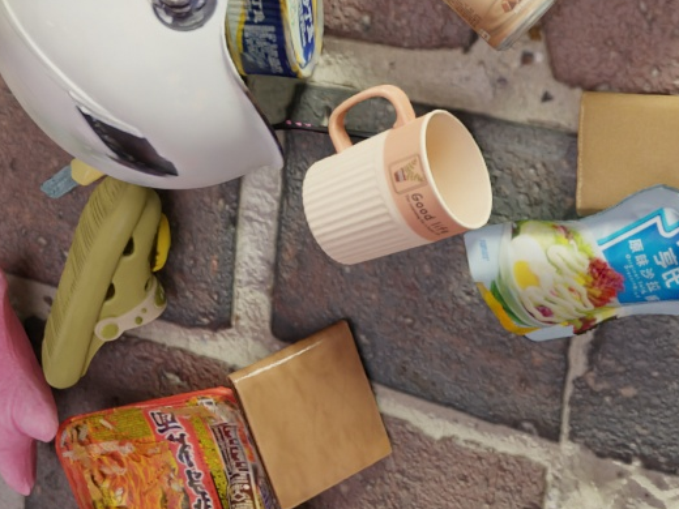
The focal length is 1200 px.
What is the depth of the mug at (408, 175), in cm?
82.9
